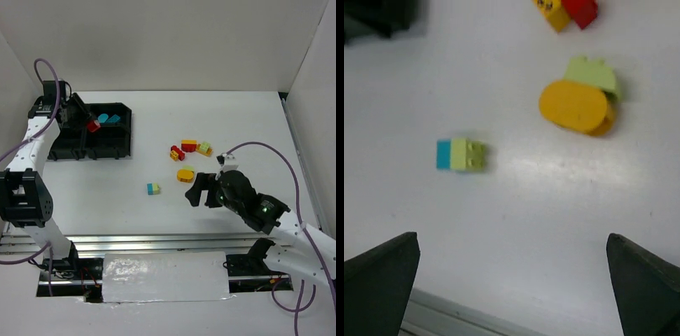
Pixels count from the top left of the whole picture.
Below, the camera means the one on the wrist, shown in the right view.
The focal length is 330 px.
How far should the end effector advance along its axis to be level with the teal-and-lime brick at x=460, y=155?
Around 0.169 m to go.
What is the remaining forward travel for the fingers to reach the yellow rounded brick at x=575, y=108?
0.158 m.
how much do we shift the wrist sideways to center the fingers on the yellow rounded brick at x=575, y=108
I'd say 0.048 m to the right.
